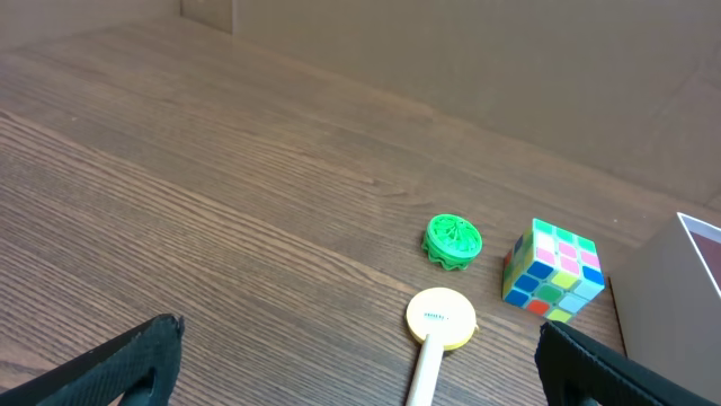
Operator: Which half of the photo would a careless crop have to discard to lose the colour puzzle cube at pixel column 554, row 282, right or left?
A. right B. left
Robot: A
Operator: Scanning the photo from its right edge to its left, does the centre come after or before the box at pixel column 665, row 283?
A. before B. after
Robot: B
